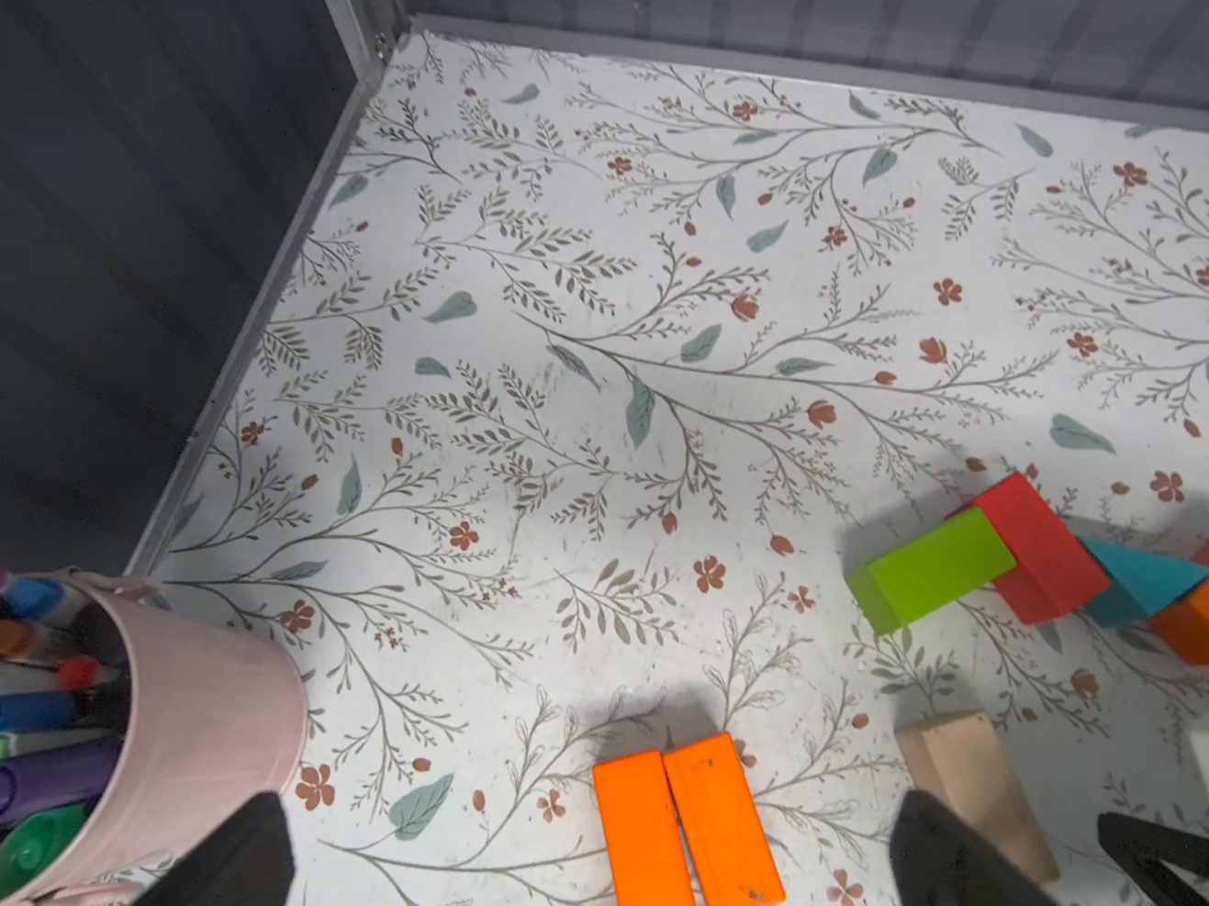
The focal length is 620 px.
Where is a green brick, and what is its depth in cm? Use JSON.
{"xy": [957, 558], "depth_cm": 27.5}
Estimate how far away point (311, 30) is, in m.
0.441
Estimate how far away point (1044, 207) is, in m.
0.373
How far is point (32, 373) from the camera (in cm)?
29.0
